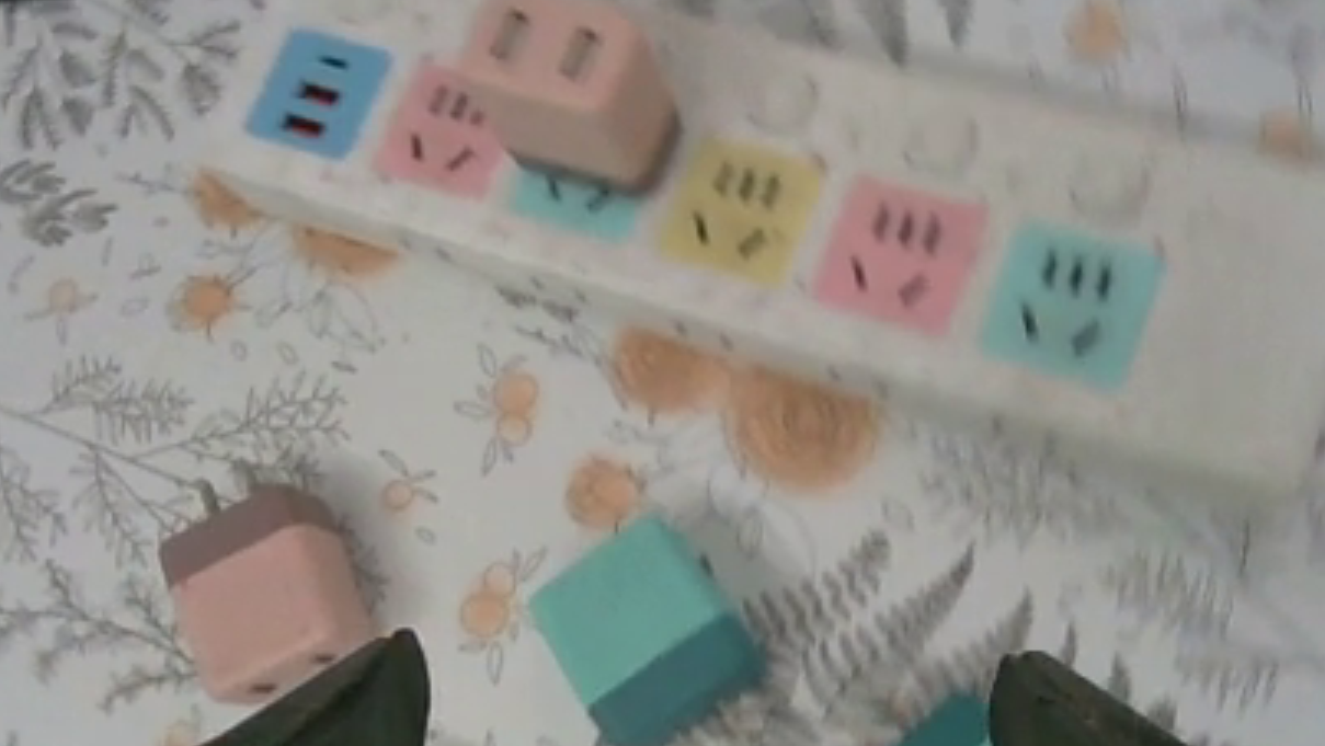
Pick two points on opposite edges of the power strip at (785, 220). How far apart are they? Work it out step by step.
Physical size ≈ 8.1 cm
Opposite edges: (750, 359), (829, 53)
Apparent size = √((829 - 750)² + (359 - 53)²) = 316 px
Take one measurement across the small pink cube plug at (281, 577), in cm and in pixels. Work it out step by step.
Physical size ≈ 4.3 cm
Opposite edges: (180, 611), (345, 556)
Apparent size = √((345 - 180)² + (611 - 556)²) = 174 px
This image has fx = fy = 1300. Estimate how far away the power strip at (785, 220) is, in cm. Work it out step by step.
Distance from the camera = focal length · physical size / apparent size = 1300 · 8.1 / 316 = 33.3 cm
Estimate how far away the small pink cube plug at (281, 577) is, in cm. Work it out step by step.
Distance from the camera = focal length · physical size / apparent size = 1300 · 4.3 / 174 = 32.1 cm
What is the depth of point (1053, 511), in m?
0.319
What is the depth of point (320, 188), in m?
0.347
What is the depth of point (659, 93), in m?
0.305
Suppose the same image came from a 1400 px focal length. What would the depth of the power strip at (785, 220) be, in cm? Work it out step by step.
Distance from the camera = focal length · physical size / apparent size = 1400 · 8.1 / 316 = 35.9 cm
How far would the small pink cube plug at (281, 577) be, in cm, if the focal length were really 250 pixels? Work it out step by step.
Distance from the camera = focal length · physical size / apparent size = 250 · 4.3 / 174 = 6.2 cm
